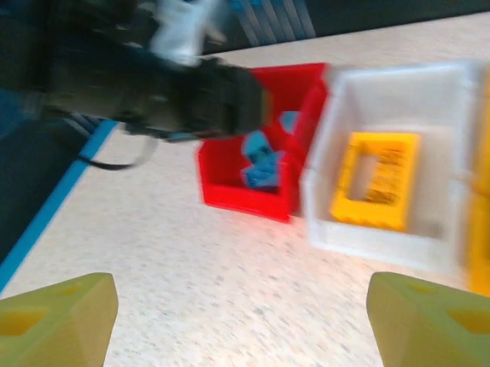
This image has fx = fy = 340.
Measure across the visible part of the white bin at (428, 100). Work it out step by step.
Physical size: about 12.5 cm
Edges: (311, 150), (472, 169)
Apparent size = sqrt((472 - 311)^2 + (169 - 150)^2) = 162 px
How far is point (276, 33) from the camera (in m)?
0.577
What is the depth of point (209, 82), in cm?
26.1
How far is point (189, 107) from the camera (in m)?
0.265
